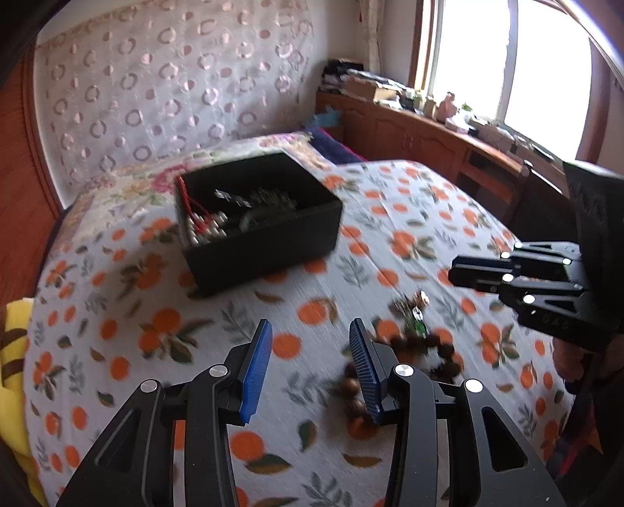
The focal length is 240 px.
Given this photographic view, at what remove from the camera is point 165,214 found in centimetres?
25.5

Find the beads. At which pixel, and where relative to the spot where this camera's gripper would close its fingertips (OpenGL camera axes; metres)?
(446, 351), offset (0.098, -0.028, -0.016)

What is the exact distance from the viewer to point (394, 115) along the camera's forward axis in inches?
50.47

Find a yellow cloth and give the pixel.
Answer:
(12, 351)

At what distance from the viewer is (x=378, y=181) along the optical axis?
34.1cm

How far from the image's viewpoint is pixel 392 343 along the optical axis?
0.158 m

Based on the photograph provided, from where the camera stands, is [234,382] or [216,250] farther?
[216,250]

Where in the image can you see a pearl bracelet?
[206,230]

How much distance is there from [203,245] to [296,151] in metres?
1.107

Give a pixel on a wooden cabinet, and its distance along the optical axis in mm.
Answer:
(429, 136), 1141 mm

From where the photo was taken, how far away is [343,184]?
1.060 ft

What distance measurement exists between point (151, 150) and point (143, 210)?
1.216 metres

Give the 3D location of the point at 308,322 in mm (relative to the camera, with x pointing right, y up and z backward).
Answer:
(-2, -42, -175)

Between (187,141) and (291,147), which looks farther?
(187,141)

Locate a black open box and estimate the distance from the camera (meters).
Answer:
[265,238], 0.168 meters

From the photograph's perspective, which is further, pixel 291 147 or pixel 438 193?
pixel 291 147

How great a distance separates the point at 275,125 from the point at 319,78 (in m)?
0.631

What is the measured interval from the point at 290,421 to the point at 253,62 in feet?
7.089

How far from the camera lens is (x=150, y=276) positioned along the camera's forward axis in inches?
7.52

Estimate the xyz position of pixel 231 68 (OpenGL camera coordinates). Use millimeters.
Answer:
(-623, 1542, -1329)

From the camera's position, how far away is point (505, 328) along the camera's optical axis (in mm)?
174

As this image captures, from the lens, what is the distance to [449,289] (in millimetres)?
205
